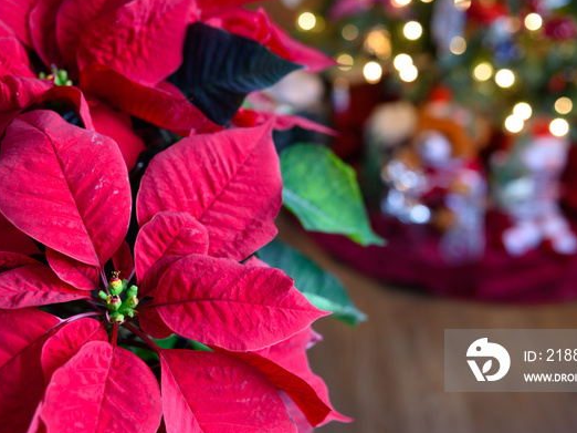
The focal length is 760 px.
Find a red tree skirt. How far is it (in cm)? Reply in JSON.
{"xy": [539, 269], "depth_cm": 154.0}
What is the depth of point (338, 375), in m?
1.40
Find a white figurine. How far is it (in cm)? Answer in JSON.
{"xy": [537, 198], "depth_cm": 164.0}
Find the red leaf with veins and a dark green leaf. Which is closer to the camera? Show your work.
Red leaf with veins: at (231, 303), depth ≈ 45.2 cm
Dark green leaf: at (224, 71), depth ≈ 50.1 cm
Compare the depths: 45.2 < 50.1
Answer: red leaf with veins
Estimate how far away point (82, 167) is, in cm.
44.8
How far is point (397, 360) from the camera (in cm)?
142.7
